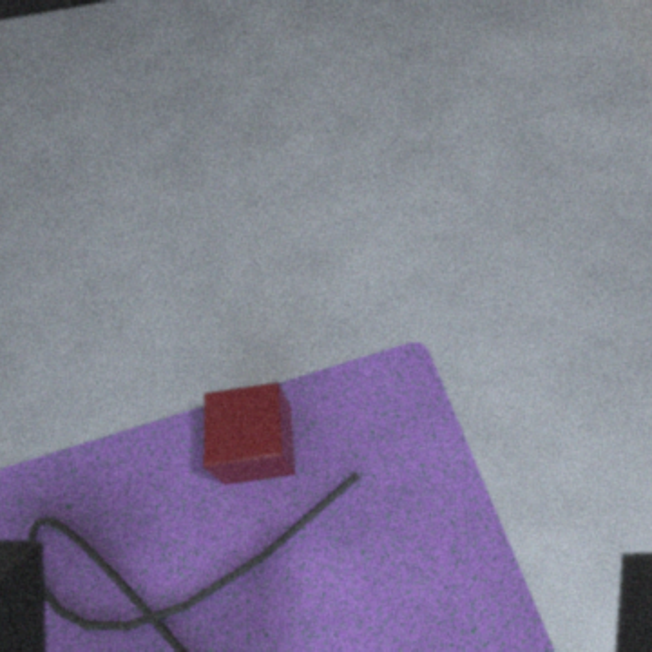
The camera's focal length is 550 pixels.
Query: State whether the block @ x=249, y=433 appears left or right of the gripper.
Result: left
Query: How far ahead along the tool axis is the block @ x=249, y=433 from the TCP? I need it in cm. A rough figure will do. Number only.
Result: 19
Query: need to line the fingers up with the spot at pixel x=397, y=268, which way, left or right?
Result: right
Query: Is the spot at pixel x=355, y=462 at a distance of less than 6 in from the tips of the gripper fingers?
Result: Nope.
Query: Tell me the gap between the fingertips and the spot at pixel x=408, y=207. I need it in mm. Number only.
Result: 341
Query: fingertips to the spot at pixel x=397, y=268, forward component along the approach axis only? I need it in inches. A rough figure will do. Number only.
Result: 12
